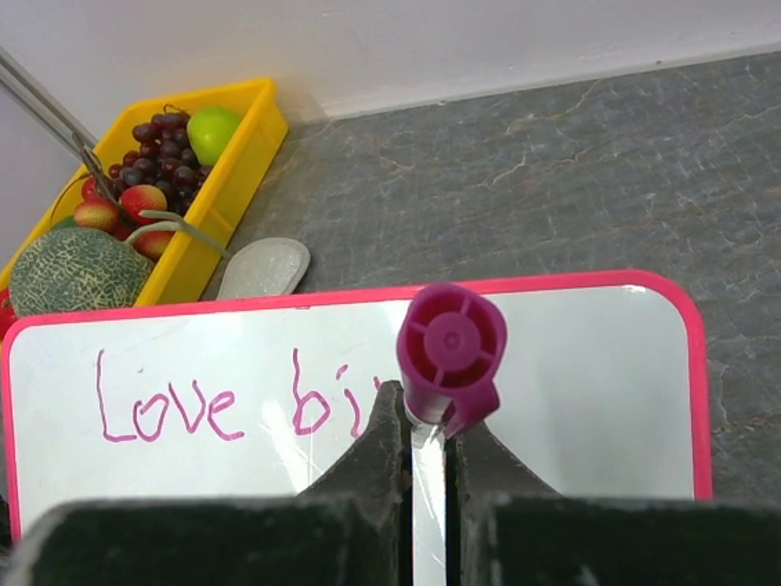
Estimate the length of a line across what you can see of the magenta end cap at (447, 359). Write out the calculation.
Real size ≈ 1.2 cm
Opposite edges: (397, 355), (498, 365)
Apparent size = √((498 - 397)² + (365 - 355)²) = 101 px
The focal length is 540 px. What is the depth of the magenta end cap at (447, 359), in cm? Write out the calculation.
Depth = focal length · real size / apparent size = 540 · 1.2 / 101 = 6.4 cm
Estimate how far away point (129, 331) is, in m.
0.265
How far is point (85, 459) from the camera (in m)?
0.276
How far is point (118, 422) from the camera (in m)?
0.269
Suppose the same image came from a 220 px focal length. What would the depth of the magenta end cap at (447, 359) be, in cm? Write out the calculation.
Depth = focal length · real size / apparent size = 220 · 1.2 / 101 = 2.6 cm
